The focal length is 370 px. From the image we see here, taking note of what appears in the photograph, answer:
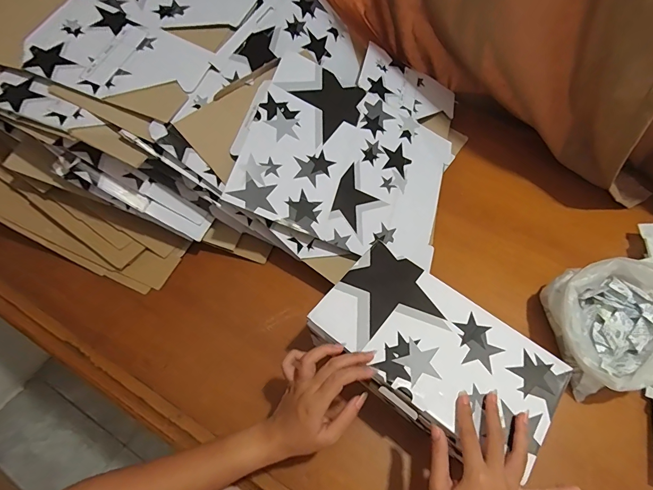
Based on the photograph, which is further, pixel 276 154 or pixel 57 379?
pixel 57 379

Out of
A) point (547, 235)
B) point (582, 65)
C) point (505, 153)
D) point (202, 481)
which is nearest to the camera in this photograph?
point (202, 481)

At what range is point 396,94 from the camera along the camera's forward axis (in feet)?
2.139

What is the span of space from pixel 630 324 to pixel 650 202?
0.971 ft

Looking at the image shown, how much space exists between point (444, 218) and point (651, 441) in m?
0.408

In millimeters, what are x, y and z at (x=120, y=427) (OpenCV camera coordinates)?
(-572, 515, 1130)

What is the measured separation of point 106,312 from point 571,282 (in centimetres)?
65.2

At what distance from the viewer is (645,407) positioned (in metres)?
0.457

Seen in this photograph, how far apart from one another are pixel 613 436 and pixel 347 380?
38.0 centimetres

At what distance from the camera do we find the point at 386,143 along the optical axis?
2.021 ft

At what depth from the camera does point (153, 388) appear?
0.522 meters

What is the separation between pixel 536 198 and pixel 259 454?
605 mm

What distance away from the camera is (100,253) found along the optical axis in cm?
62.2

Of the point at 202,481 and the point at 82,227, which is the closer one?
the point at 202,481

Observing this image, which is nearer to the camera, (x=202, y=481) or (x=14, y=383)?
(x=202, y=481)

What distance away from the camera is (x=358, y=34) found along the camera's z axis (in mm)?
797

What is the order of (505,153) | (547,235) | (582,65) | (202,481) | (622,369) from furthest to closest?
(505,153) → (547,235) → (582,65) → (622,369) → (202,481)

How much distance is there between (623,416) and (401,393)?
0.331m

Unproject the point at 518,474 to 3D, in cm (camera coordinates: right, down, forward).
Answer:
(18.3, 21.9, 33.8)

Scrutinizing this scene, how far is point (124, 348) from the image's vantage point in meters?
0.546

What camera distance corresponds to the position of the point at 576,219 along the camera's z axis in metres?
0.617

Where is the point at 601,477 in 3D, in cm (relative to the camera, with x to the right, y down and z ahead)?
(34.6, 29.2, 43.4)

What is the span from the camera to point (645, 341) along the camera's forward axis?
43.4 centimetres
